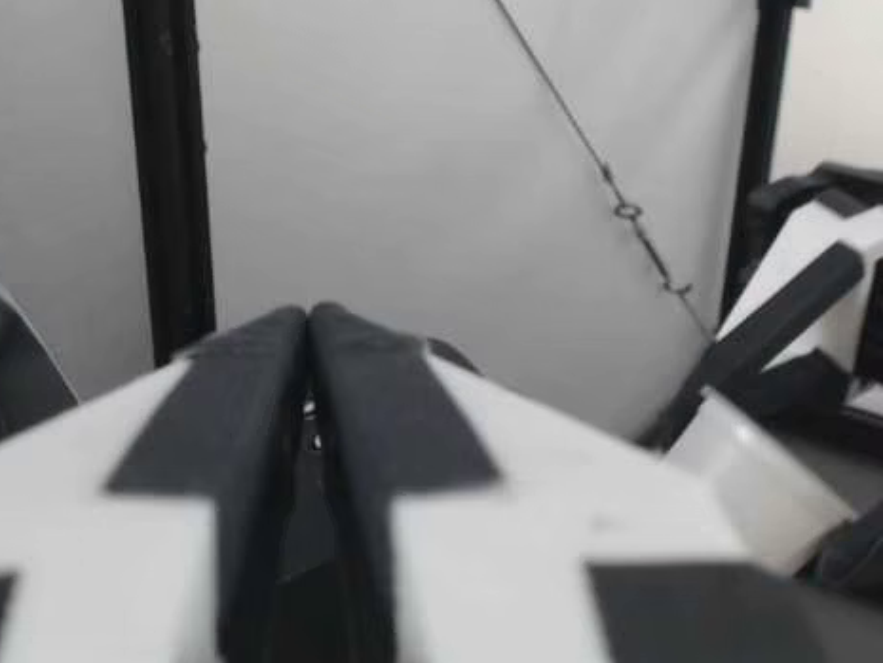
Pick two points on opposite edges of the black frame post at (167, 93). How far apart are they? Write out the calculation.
Real span ~ 2.6 cm
Edges: (132, 96), (200, 91)
Apparent span = sqrt((200 - 132)**2 + (96 - 91)**2) = 68 px
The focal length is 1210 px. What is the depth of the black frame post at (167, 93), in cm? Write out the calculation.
Depth = focal length * real span / apparent span = 1210 * 2.6 / 68 = 46.3 cm
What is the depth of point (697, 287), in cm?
80.9
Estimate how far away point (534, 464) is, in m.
0.07
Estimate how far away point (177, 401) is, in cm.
8.6
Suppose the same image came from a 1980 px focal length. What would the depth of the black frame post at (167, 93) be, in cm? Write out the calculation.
Depth = focal length * real span / apparent span = 1980 * 2.6 / 68 = 75.7 cm
